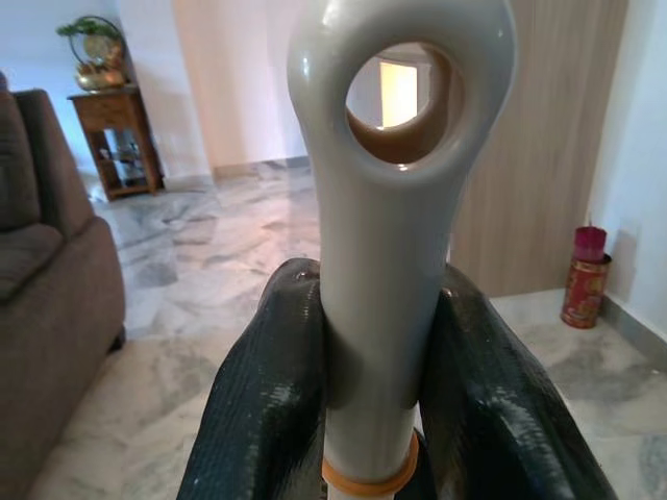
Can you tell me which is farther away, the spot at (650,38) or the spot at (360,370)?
The spot at (650,38) lies farther out.
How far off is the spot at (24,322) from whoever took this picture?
Maybe 885 millimeters.
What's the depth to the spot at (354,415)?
Close to 81 millimeters.
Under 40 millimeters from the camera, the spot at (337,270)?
no
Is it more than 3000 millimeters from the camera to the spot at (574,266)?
no
